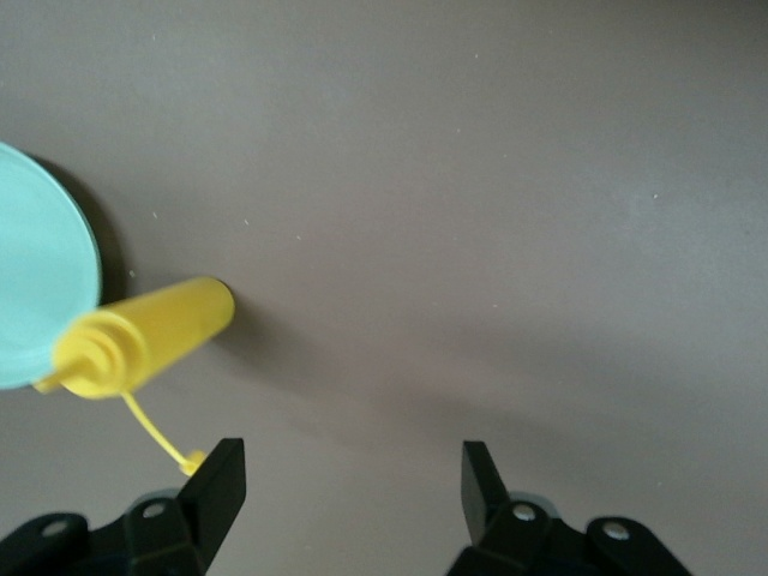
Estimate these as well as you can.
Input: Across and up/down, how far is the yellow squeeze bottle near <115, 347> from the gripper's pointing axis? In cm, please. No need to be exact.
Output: left 13; up 2
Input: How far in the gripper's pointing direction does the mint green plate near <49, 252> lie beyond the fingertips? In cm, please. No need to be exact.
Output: 22
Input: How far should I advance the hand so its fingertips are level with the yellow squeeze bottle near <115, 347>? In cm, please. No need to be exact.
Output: 7
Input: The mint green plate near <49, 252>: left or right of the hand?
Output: left
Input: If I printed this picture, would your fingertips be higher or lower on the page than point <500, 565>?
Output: higher
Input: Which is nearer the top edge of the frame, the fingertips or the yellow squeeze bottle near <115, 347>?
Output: the yellow squeeze bottle near <115, 347>
